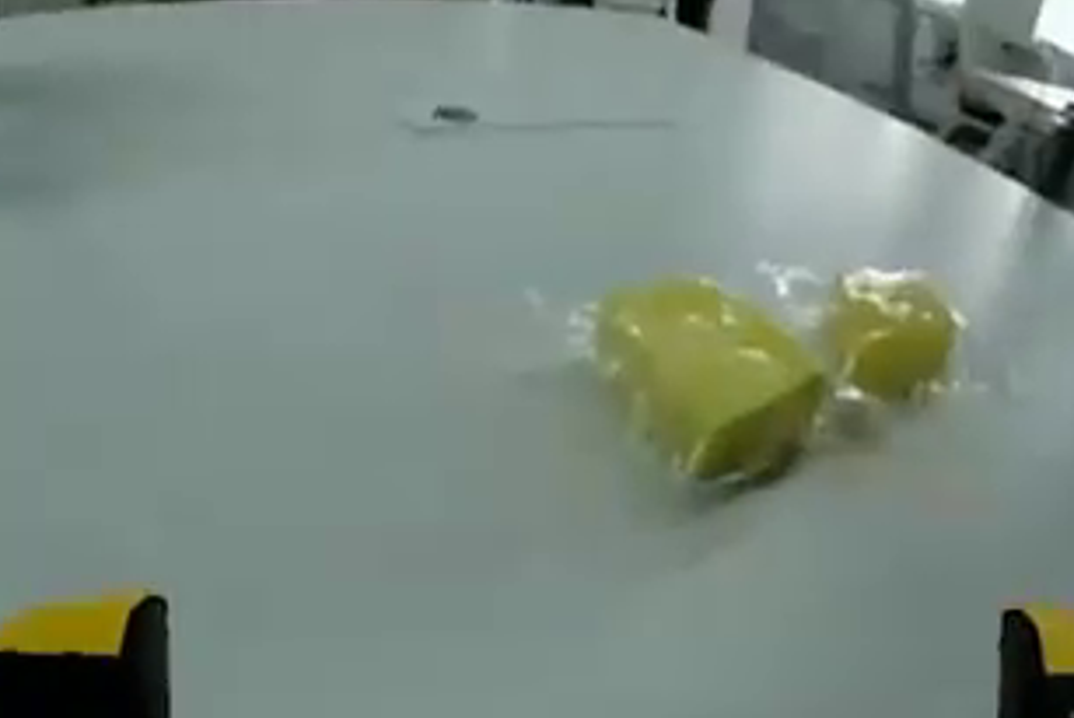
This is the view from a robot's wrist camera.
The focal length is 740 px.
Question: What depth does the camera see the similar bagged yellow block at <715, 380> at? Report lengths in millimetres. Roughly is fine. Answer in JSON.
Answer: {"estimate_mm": 288}

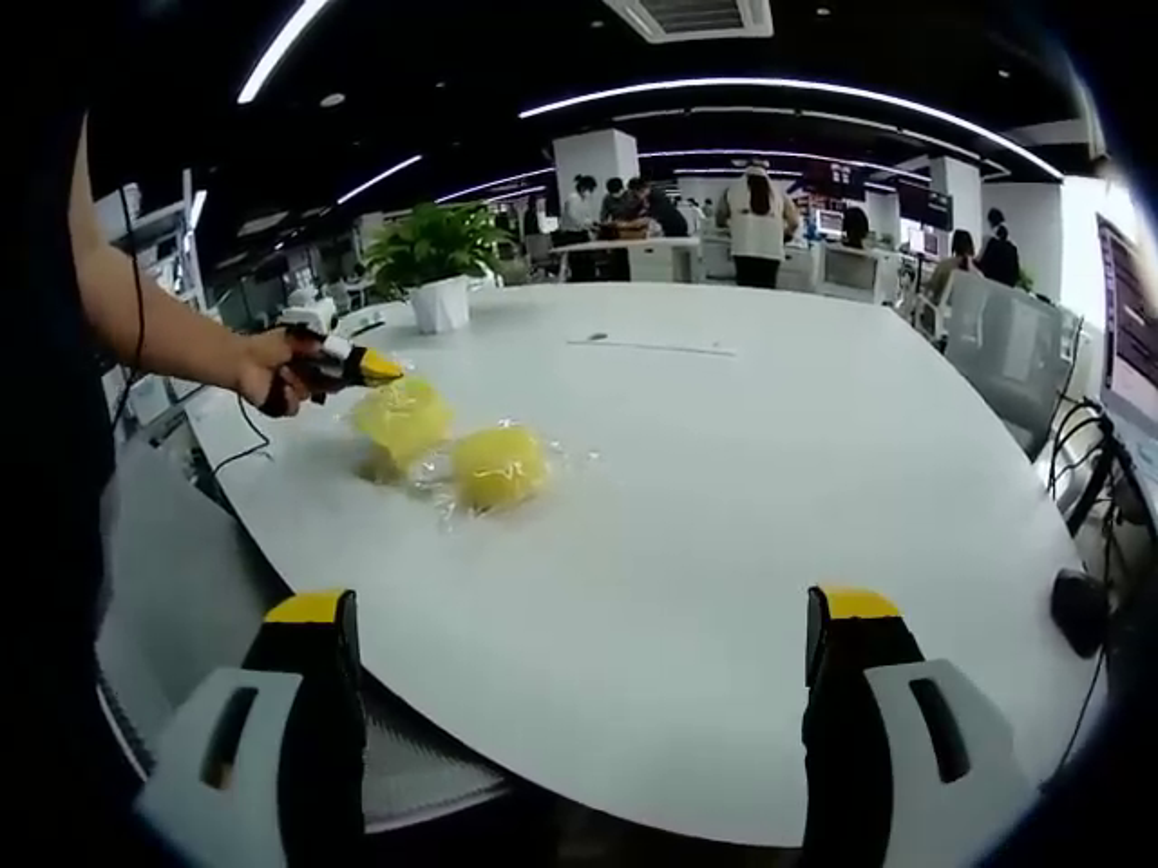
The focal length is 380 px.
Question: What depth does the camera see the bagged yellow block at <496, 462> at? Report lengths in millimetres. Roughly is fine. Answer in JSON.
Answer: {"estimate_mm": 302}

